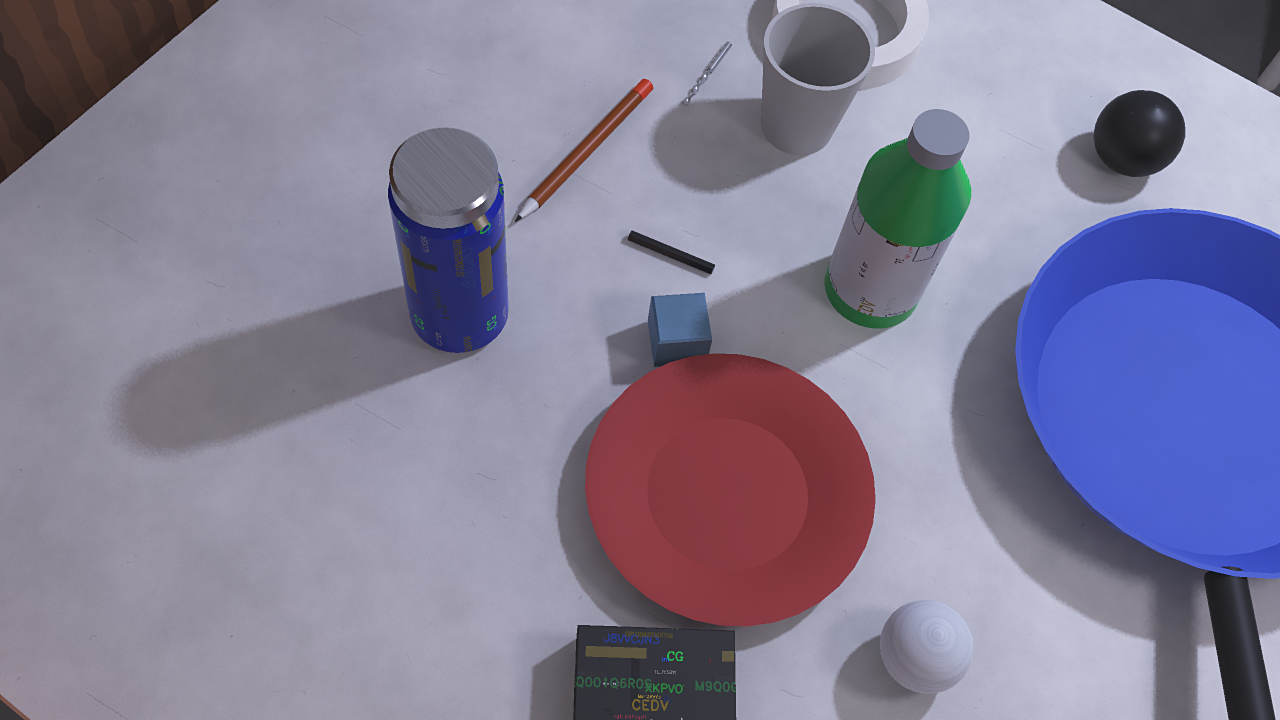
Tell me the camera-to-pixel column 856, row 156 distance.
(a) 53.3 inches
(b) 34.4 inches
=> (b) 34.4 inches
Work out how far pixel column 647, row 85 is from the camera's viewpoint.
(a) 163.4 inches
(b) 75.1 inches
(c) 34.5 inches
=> (c) 34.5 inches
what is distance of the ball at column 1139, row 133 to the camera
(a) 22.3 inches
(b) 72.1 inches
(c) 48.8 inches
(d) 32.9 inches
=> (d) 32.9 inches
